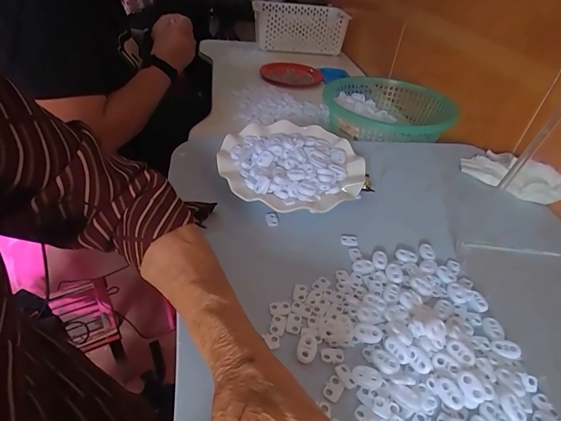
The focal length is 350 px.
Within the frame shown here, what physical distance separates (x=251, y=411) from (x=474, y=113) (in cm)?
61.7

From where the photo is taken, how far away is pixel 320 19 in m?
1.09

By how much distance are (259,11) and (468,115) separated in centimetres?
87.5

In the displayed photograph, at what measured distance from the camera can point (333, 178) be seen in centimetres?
43.6

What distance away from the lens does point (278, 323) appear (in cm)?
30.0

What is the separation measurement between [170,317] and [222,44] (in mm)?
854

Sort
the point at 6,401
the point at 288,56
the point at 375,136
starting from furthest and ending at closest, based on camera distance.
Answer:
the point at 288,56 → the point at 375,136 → the point at 6,401

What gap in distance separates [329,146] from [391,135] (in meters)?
0.15

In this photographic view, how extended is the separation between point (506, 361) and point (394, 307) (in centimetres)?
9.6

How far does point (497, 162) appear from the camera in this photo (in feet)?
1.73

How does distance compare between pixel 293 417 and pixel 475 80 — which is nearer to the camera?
pixel 293 417

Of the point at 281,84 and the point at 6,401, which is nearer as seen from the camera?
the point at 6,401

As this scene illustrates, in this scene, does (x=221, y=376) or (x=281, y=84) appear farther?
(x=281, y=84)

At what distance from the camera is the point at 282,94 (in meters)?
0.82

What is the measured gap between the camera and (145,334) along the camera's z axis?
1053mm

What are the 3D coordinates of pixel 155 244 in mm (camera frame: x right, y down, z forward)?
(-102, 28, 287)

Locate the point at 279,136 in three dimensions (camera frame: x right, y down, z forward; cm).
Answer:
(-0.1, -10.2, 48.6)

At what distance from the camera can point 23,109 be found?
0.24 meters

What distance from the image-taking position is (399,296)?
322mm

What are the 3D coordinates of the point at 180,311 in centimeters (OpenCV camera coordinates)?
(-7.5, 7.6, 26.5)

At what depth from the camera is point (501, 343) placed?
0.30 meters

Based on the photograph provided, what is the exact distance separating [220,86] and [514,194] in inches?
27.97

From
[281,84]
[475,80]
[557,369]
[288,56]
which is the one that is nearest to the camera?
[557,369]
